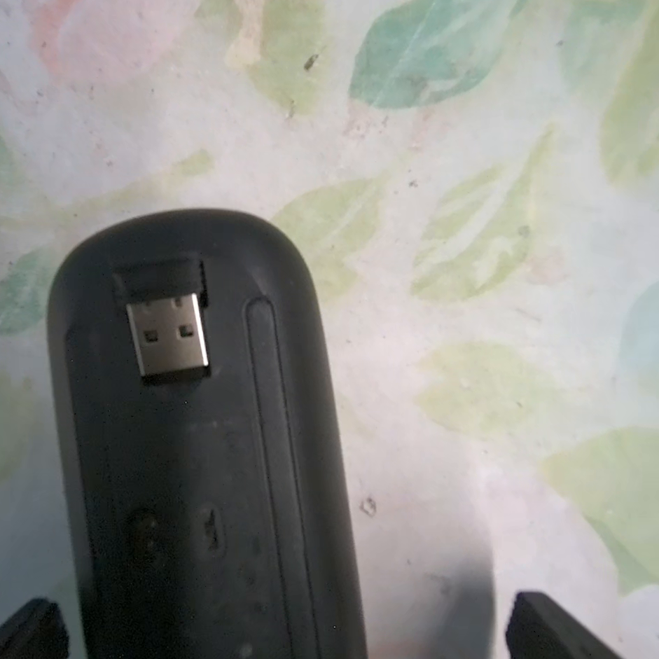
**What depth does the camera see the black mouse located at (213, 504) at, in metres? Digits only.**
0.081

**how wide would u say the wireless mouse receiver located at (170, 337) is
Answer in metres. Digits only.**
0.012

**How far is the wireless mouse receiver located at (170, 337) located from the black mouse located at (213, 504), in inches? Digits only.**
1.1

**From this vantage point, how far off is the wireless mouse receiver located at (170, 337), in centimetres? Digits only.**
8.1

